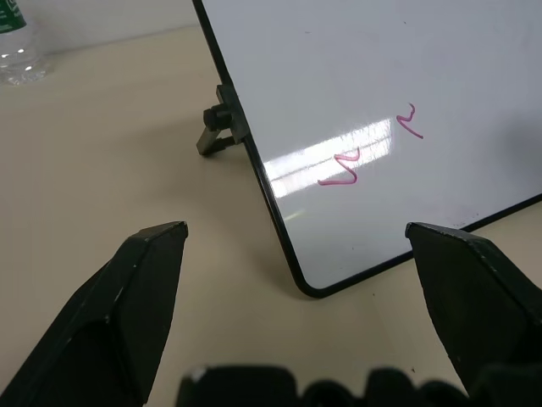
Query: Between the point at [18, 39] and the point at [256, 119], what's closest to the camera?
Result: the point at [256, 119]
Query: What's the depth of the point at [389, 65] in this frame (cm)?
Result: 21.1 centimeters
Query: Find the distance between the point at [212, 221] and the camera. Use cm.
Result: 22.7 centimeters
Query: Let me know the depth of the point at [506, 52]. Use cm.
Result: 23.4 centimeters
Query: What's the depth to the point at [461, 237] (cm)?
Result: 7.8 centimeters
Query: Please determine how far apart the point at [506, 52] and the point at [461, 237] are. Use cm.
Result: 23.0 centimeters
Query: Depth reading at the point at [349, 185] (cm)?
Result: 19.3 centimeters
